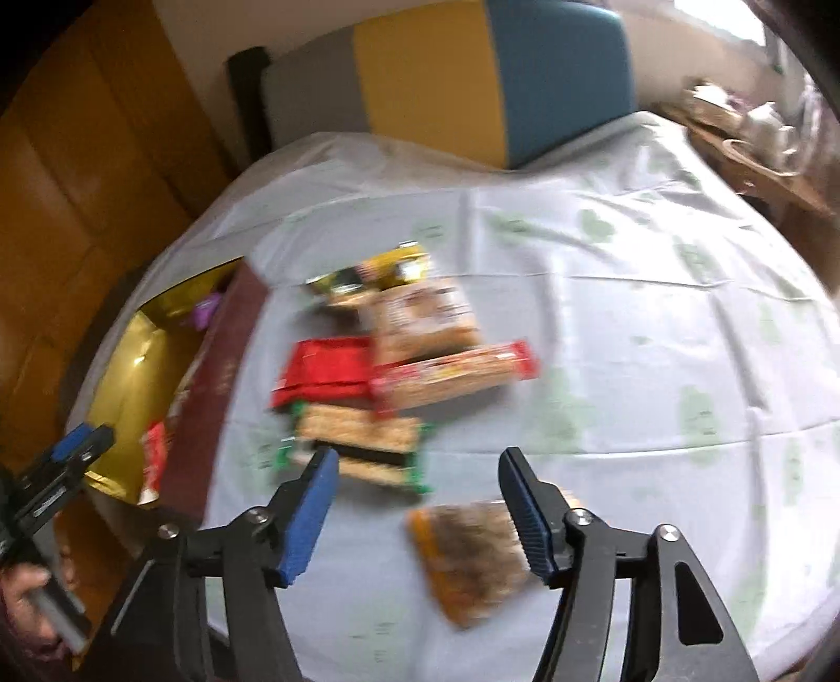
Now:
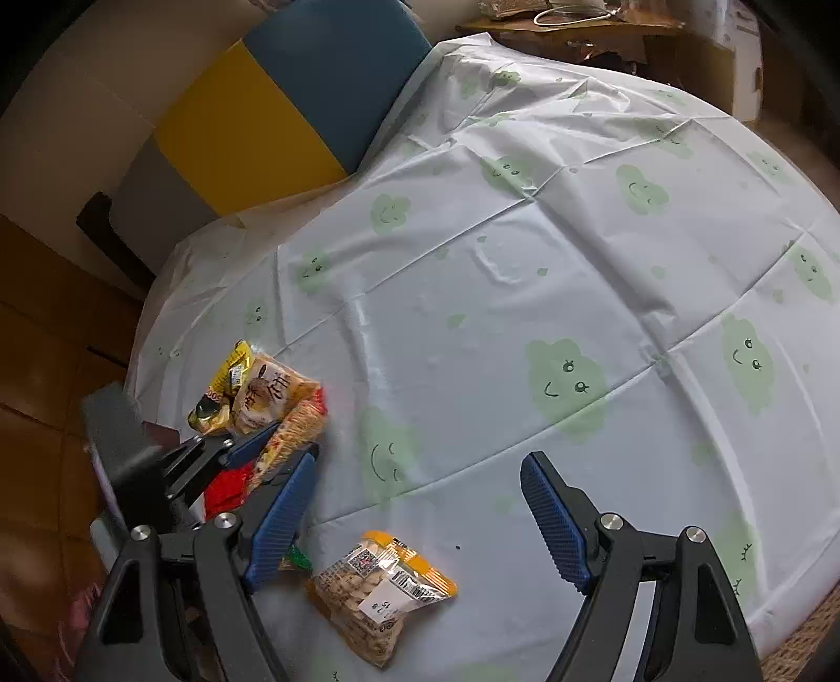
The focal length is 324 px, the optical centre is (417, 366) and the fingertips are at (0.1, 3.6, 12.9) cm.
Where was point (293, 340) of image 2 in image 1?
[477, 273]
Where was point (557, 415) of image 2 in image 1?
[690, 443]
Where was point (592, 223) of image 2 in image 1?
[740, 330]
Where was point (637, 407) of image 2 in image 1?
[734, 463]
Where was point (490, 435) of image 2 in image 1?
[647, 436]
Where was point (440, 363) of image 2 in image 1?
[623, 364]
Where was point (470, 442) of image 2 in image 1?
[632, 434]
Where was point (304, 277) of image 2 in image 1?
[501, 229]
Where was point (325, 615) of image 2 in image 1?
[423, 554]
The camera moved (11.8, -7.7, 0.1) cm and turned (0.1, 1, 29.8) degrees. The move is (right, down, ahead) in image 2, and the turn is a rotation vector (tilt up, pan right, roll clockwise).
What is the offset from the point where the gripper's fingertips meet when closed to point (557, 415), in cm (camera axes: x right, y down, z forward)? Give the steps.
Match in image 1: (690, 443)
Lens distortion: too large to triangulate
Depth by eye ~ 16.9 cm
Right of the camera ~ 7.9 cm
Down from the camera ~ 2.8 cm
From the fingertips = (right, down, depth) - fingertips = (7.9, 2.8, 16.9) - (0.1, 3.6, 12.9) = (7.8, -0.8, 4.0) cm
Between the fingers? no
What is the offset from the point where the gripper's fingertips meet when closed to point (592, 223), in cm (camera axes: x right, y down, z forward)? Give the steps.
Match in image 1: (740, 330)
Lens distortion: too large to triangulate
Depth by eye ~ 19.7 cm
Right of the camera ~ 13.0 cm
Down from the camera ~ -10.6 cm
From the fingertips = (right, down, depth) - fingertips = (13.0, -10.6, 19.7) - (0.1, 3.6, 12.9) = (12.9, -14.2, 6.8) cm
Between the fingers? no
